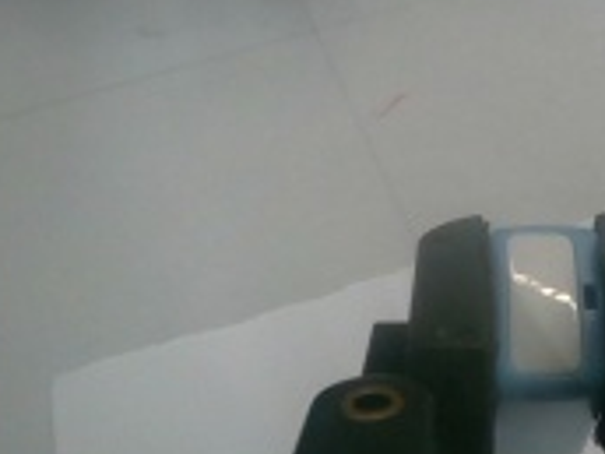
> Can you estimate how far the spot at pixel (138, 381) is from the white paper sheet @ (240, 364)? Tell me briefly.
Roughly 23mm in a straight line.
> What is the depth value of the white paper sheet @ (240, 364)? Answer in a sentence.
It's roughly 180mm from the lens.
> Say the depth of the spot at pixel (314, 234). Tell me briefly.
199mm, roughly.
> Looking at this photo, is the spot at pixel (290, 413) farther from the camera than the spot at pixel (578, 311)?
Yep.
